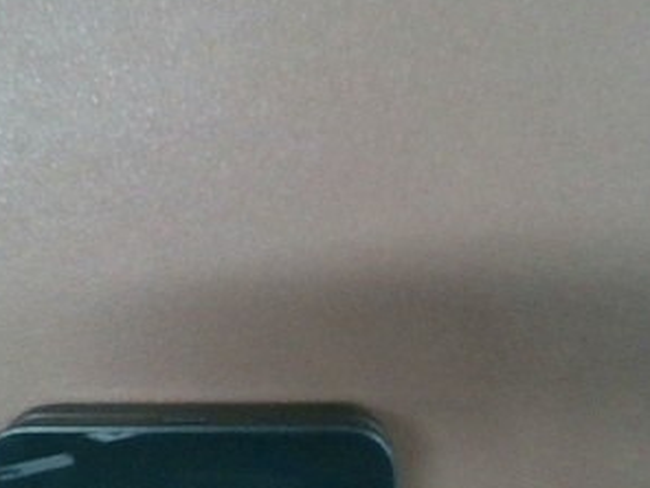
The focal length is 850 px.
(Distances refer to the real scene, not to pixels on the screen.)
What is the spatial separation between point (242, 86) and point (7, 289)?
0.189ft

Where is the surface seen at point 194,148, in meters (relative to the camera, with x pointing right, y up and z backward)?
(-0.024, 0.017, -0.155)

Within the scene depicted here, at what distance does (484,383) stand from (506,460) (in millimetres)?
15

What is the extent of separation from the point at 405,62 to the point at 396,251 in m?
0.034

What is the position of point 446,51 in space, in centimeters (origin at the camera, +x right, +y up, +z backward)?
(2.1, 3.4, -15.6)

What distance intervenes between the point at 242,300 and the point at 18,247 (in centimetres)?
4.3

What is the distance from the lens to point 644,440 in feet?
0.523

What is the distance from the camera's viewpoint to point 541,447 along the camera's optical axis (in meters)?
0.159

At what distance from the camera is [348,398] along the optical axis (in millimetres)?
158

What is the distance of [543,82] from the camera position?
0.157m

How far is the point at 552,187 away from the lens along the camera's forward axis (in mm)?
158

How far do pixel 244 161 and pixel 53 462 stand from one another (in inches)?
2.49

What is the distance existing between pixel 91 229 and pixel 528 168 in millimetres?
80

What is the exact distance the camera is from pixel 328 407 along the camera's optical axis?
15.5 centimetres

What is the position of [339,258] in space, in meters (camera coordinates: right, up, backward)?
(0.002, -0.003, -0.157)

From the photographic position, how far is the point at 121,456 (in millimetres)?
142

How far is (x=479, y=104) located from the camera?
0.514 ft

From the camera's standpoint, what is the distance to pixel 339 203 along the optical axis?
0.157 metres
